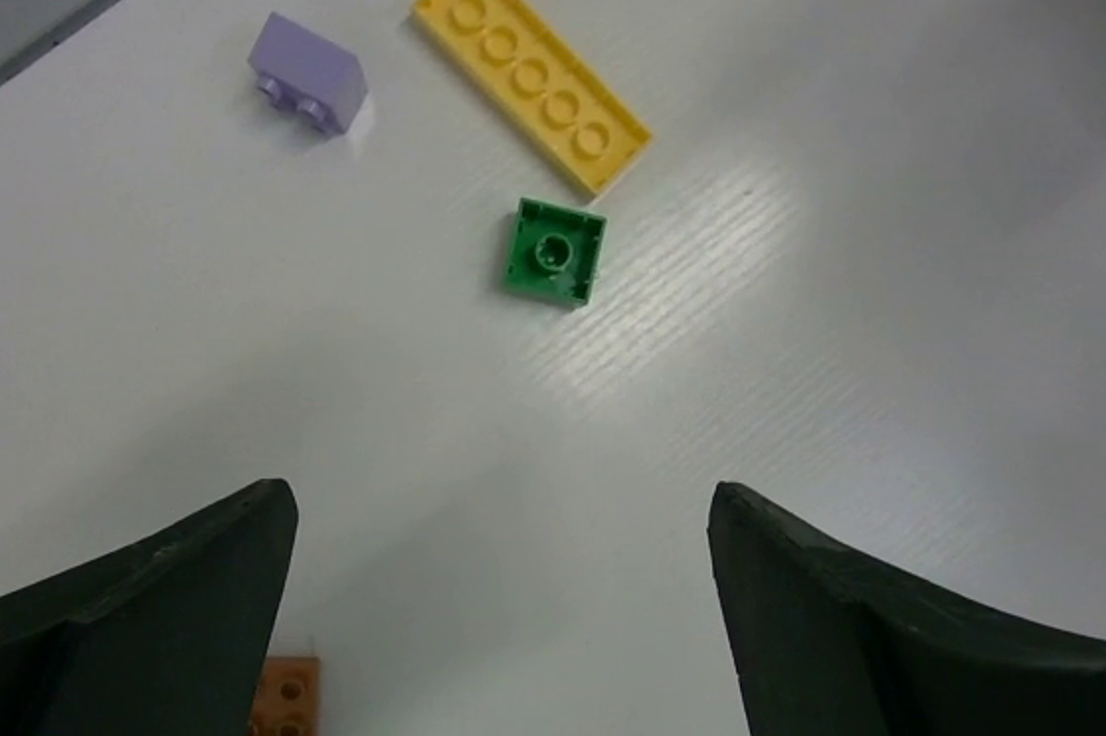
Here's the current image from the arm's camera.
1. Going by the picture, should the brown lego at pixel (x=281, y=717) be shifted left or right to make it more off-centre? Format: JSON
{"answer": "left"}
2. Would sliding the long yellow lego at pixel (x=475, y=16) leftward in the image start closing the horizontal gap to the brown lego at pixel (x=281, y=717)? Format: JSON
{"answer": "yes"}
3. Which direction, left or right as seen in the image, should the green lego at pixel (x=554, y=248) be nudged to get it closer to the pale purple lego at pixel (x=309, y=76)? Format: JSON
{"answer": "left"}
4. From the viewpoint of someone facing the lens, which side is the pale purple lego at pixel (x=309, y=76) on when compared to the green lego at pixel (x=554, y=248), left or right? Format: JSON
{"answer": "right"}
